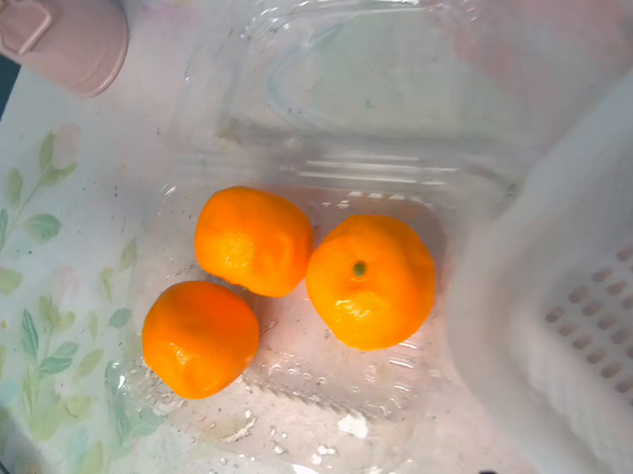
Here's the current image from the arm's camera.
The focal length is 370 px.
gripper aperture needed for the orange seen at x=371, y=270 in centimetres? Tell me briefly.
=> About 7.0 centimetres across.
